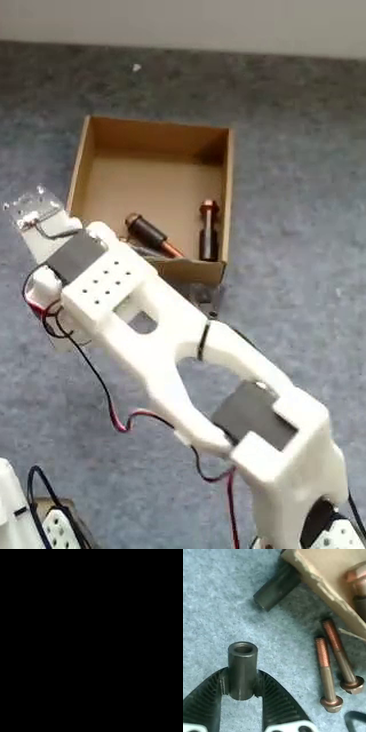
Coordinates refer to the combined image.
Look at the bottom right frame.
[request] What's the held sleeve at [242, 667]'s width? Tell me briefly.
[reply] roughly 2.4 cm
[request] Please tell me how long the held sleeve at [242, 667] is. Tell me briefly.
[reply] Looks like 3.9 cm.
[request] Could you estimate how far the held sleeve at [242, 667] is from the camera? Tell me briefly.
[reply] Depth: 10.5 cm.
